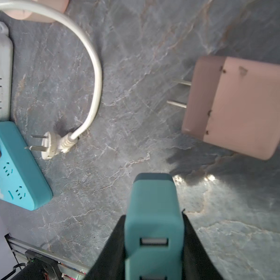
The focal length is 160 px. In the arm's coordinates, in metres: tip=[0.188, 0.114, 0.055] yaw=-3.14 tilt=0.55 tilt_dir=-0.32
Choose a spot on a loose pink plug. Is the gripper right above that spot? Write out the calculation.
Loose pink plug: pixel (243, 106)
Spot straight below the gripper: (179, 185)
Gap right in the picture ≈ 0.037 m
Gap up in the picture ≈ 0.068 m
Picture right, in the arm's axes = (cos(yaw), sin(yaw)) = (cos(-3.14), sin(-3.14)) = (-1.000, -0.002)
Picture up, in the arm's axes = (-sin(yaw), cos(yaw)) = (0.002, -1.000)
Move = gap right · picture right + gap up · picture up = 0.037 · (-1.000, -0.002) + 0.068 · (0.002, -1.000) = (-0.037, -0.068) m
Goal = tip + move = (0.188, 0.114) + (-0.037, -0.068) = (0.151, 0.046) m
Length of the move = √((-0.037)² + (-0.068)²) = 0.077 m
Lined up (within 0.02 m)? 0.077 ≥ 0.02, so no
